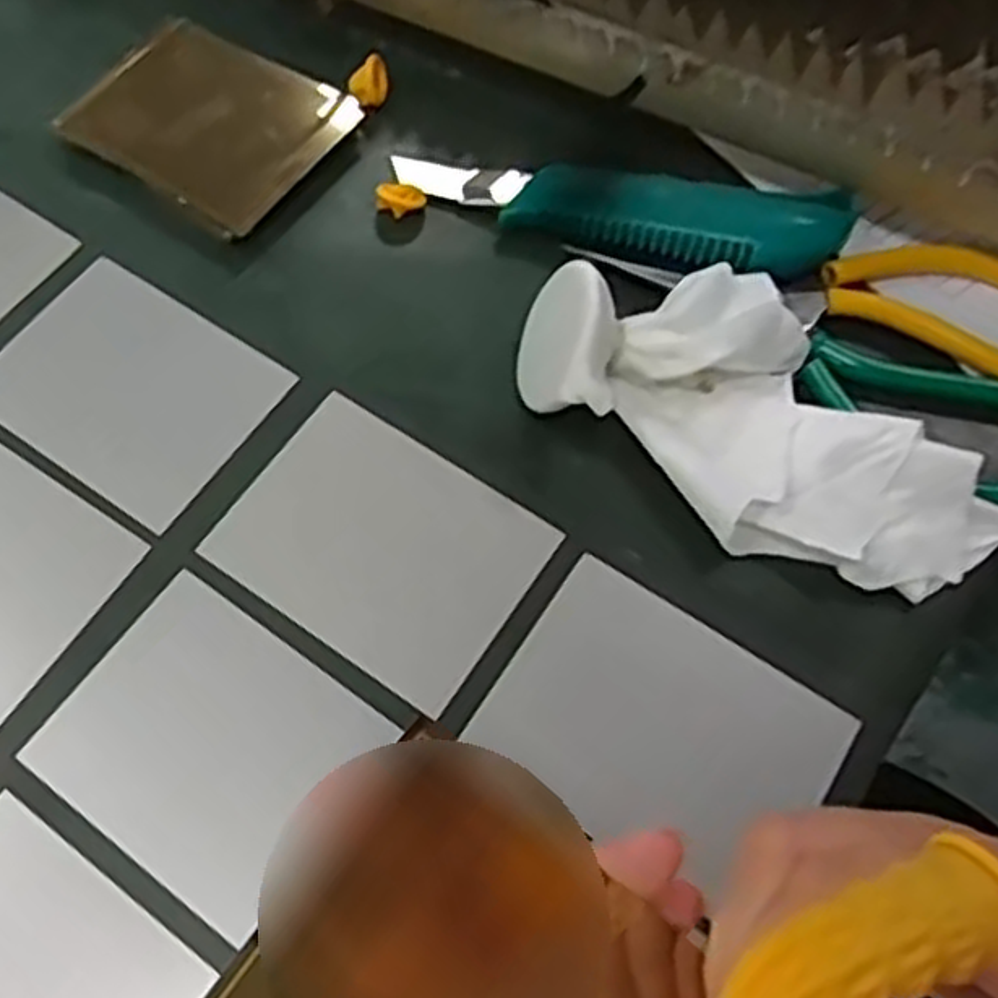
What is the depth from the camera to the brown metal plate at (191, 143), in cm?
44.4
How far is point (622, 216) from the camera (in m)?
0.410
